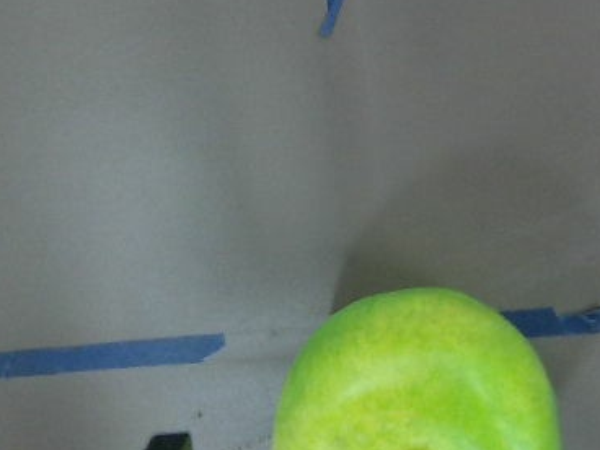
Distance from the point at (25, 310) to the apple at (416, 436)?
152 mm

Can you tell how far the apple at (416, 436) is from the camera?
192 mm

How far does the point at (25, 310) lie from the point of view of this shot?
276 mm

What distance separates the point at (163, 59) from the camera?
241 mm

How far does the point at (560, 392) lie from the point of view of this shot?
241 mm

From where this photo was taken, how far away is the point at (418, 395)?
193 mm

